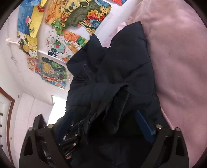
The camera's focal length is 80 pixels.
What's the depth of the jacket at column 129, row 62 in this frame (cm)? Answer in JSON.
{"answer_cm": 13.1}
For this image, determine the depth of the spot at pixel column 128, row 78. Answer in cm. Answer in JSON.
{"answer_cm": 12.7}
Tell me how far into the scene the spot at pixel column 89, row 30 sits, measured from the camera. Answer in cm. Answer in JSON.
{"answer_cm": 36.4}
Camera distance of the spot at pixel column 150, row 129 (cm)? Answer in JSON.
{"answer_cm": 6.2}
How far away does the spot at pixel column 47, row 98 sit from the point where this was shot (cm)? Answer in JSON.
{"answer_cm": 149.2}
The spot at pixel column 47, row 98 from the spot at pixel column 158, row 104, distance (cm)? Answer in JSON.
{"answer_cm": 196.9}
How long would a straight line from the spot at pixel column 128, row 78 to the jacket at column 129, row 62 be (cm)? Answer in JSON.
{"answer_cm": 3.0}
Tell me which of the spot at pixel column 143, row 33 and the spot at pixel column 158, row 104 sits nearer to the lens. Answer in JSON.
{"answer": "spot at pixel column 158, row 104"}
